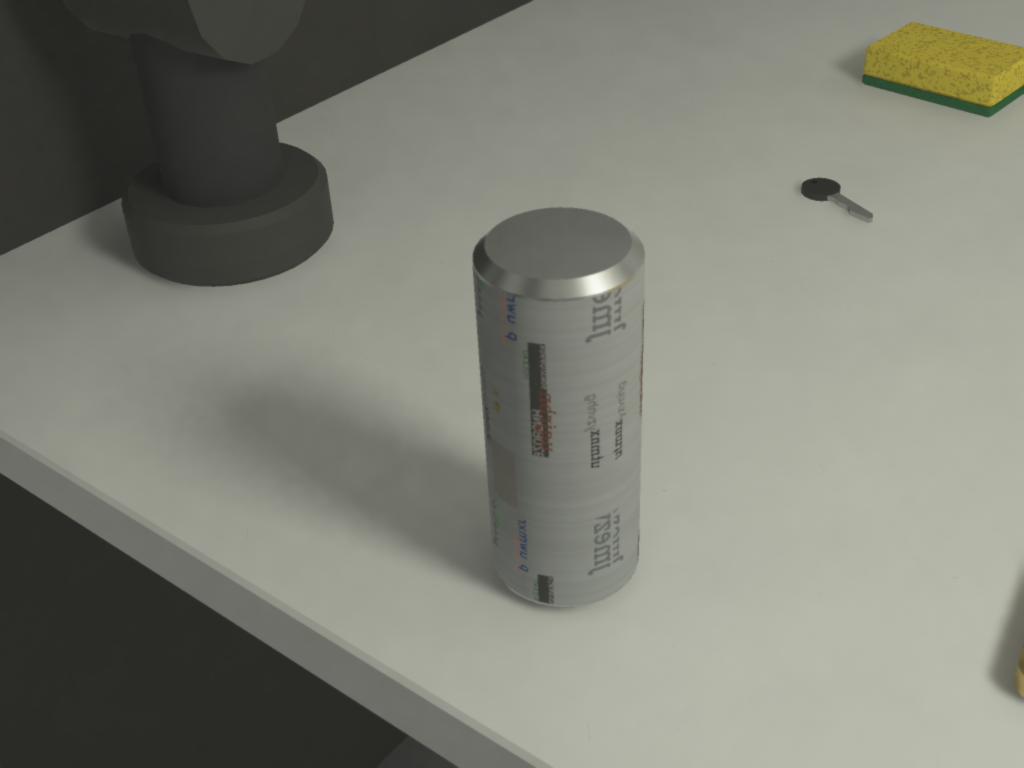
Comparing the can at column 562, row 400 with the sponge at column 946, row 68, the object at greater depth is the sponge.
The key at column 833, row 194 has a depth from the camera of 68.0 centimetres.
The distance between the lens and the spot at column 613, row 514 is 42.1 centimetres.
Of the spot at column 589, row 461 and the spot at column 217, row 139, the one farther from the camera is the spot at column 217, row 139.
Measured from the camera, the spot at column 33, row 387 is 57.0 centimetres away.
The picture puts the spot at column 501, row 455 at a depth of 41.2 centimetres.
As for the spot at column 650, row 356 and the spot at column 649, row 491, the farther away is the spot at column 650, row 356.
